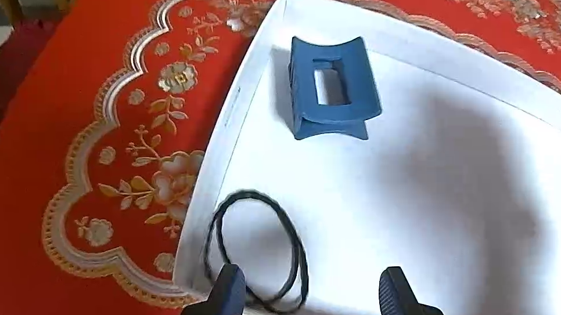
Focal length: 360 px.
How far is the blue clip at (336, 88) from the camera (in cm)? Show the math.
Actual span ≈ 5.1 cm
Edges: (290, 88), (376, 88)
Span in pixels = 376 − 290 = 86 px
Distance = focal length × actual span / span in pixels = 360 × 5.1 / 86 = 21.3 cm
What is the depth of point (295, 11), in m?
0.237
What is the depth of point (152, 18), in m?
0.240
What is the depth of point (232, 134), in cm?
19.8
